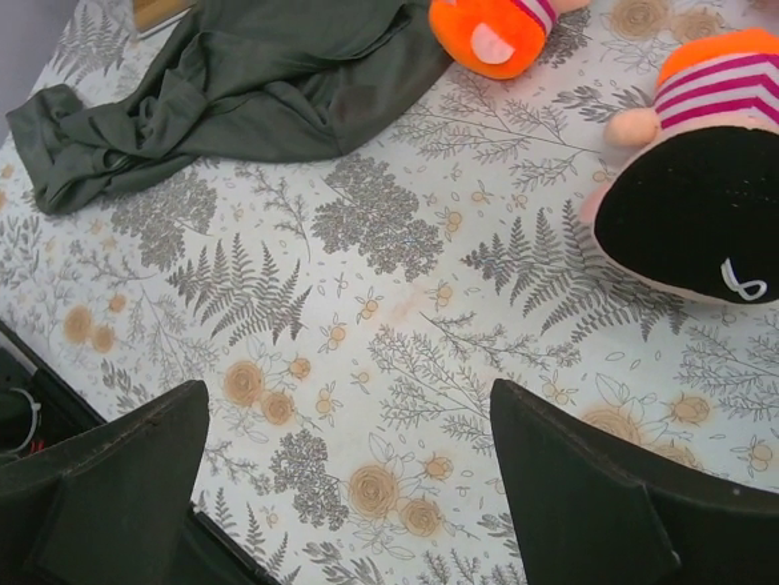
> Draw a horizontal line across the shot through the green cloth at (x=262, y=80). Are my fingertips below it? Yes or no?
yes
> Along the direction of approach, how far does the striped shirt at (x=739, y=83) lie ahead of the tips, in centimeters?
21.0 cm
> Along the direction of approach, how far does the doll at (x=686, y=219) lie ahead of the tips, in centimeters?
14.5 cm
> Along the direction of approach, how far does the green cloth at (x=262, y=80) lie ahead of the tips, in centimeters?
39.2 cm
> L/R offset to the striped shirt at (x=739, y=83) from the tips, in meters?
0.217 m right
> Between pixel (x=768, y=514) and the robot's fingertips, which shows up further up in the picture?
the robot's fingertips
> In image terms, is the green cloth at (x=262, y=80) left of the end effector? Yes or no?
yes
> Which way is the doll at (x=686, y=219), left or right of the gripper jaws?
right
